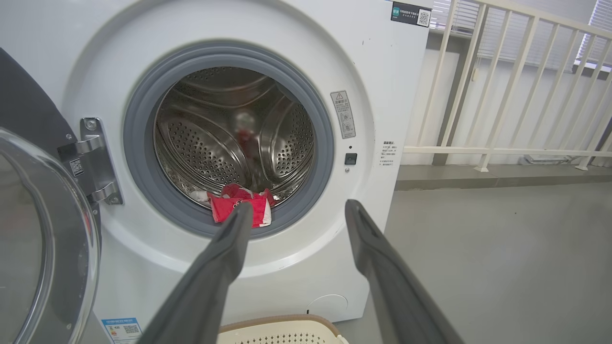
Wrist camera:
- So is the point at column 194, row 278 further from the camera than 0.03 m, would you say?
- yes
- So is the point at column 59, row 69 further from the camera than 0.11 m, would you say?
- yes
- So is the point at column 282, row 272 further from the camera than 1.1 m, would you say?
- no
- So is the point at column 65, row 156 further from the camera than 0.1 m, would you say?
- yes
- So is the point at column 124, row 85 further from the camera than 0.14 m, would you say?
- yes
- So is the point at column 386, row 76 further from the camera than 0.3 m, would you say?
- yes
